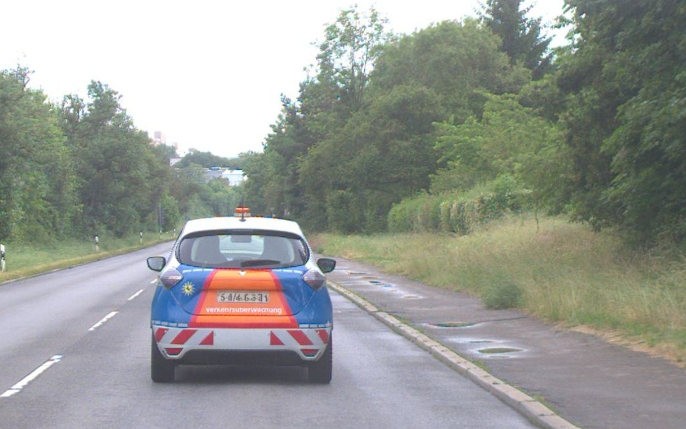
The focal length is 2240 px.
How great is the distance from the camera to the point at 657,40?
118 feet

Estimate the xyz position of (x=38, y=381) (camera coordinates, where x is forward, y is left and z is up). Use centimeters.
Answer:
(2052, 281, -152)

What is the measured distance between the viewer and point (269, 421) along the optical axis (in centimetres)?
1681

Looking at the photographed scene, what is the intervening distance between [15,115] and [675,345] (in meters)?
53.7

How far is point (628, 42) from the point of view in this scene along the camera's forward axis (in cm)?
4383

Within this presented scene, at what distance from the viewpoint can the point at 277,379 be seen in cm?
2087

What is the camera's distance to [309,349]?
64.9 ft

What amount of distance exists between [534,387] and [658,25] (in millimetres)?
17130

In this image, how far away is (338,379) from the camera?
1991 cm

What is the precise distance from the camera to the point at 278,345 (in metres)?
19.8

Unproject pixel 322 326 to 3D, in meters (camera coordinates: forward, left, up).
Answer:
(19.79, 0.18, -0.99)

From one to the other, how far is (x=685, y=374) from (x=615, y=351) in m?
3.46

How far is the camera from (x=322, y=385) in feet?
65.7

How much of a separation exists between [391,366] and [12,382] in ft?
15.1

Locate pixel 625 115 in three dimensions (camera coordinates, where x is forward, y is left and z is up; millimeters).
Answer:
(43422, -5443, 1881)

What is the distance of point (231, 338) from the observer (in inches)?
769

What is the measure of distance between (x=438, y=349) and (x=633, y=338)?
2300mm
